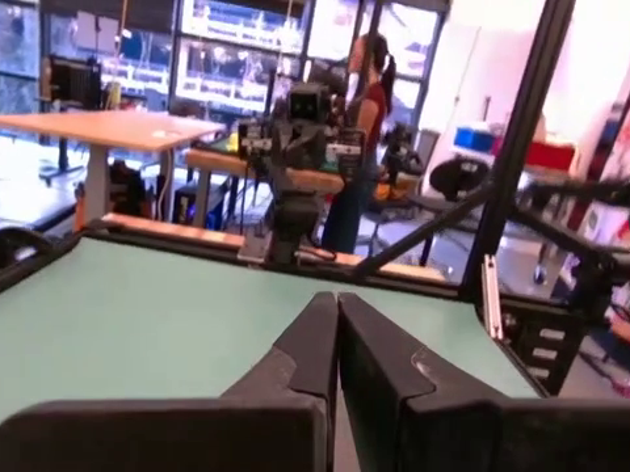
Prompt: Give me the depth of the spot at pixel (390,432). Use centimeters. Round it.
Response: Approx. 7 centimeters.

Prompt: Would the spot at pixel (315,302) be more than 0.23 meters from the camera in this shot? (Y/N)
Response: N.

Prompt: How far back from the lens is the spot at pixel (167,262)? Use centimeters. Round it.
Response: Approx. 72 centimeters.

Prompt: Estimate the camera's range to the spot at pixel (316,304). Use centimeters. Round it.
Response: Approx. 10 centimeters.

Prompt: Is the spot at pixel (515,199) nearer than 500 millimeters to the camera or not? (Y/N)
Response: N.

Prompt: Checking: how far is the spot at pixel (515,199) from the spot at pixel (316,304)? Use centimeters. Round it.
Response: Approx. 76 centimeters.

